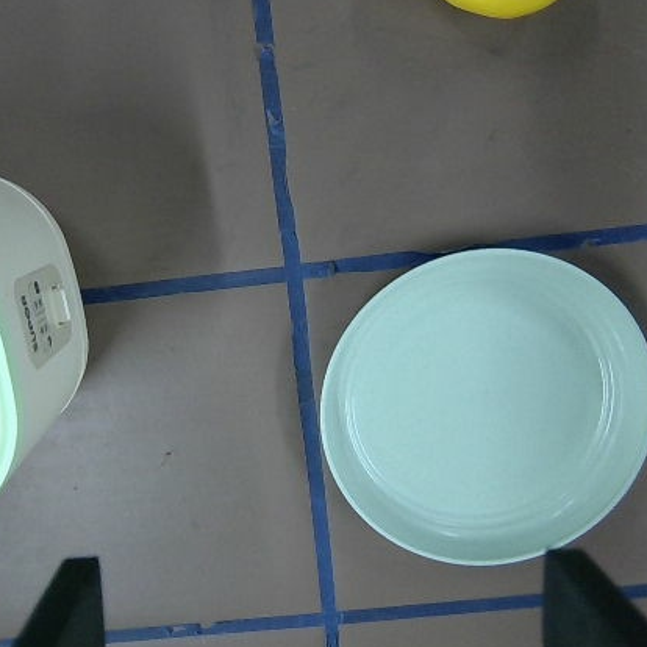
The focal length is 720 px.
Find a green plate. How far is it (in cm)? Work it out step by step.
Pixel: (488, 407)
Edge pixels: (488, 250), (488, 563)
Apparent size = 563 - 250 = 313 px
Actual size ≈ 19.9 cm
Distance from the camera = focal length × actual size / apparent size = 720 × 19.9 / 313 = 45.8 cm
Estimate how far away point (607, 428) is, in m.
0.447
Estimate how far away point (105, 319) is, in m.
0.455
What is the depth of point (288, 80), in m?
0.423
